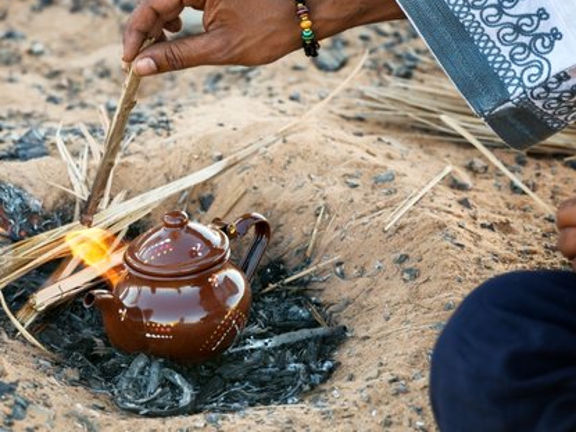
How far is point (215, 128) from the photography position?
374cm

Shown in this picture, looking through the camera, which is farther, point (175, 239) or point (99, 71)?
point (99, 71)

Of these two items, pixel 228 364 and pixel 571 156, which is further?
pixel 571 156

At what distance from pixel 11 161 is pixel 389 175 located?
129 centimetres

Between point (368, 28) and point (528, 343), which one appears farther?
point (368, 28)

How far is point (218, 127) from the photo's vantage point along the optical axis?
12.3ft

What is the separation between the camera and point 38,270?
3.19m

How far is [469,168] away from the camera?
3.66m

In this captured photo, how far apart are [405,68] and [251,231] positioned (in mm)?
1351

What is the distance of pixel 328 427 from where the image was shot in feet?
8.13

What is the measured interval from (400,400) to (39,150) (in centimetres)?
177

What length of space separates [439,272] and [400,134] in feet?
3.34

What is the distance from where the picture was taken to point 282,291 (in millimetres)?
3180

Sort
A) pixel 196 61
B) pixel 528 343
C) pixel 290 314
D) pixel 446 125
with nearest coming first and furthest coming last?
pixel 528 343 → pixel 196 61 → pixel 290 314 → pixel 446 125

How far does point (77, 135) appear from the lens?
12.6 ft

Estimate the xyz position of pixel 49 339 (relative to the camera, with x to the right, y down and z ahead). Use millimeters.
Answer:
(-681, 352, 2974)

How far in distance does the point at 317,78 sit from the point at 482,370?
261 cm

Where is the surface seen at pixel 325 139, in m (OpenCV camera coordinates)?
(0.13, -0.26, 3.61)

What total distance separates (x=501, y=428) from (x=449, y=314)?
84cm

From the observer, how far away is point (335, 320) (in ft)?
9.91

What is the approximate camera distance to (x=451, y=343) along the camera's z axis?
2038mm

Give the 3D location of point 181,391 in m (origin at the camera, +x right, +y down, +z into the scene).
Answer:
(-0.28, 0.46, 2.76)

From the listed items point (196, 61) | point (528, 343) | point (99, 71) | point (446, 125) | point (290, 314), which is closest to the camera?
point (528, 343)
